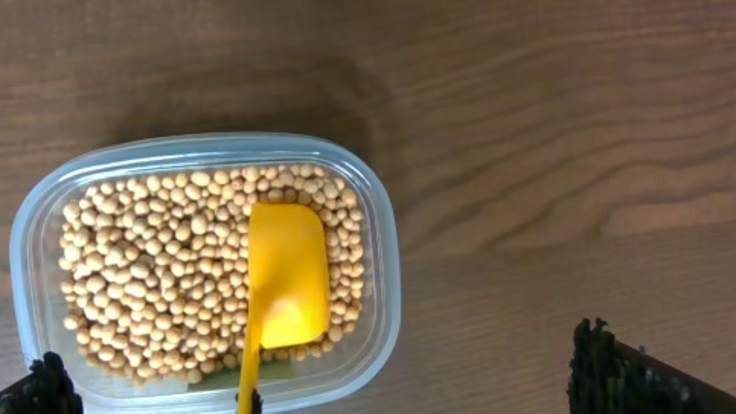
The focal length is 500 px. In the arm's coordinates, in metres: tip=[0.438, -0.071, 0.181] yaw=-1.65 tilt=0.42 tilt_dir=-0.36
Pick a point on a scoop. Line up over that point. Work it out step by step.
Scoop: pixel (288, 254)
Where the gripper would land: (273, 289)
Error right in the picture ≈ 0.007 m
Error up in the picture ≈ 0.014 m
Picture right, in the arm's axes = (cos(yaw), sin(yaw)) = (cos(-1.65), sin(-1.65)) = (-0.079, -0.997)
Picture up, in the arm's axes = (-sin(yaw), cos(yaw)) = (0.997, -0.079)
Move = error right × picture right + error up × picture up = 0.007 × (-0.079, -0.997) + 0.014 × (0.997, -0.079) = (0.013, -0.008) m
Goal = tip + move = (0.438, -0.071) + (0.013, -0.008) = (0.451, -0.079) m
Distance to move = √(0.013² + (-0.008)²) = 0.015 m
Lined up before moving (within 0.02 m)? 0.015 < 0.02, so yes
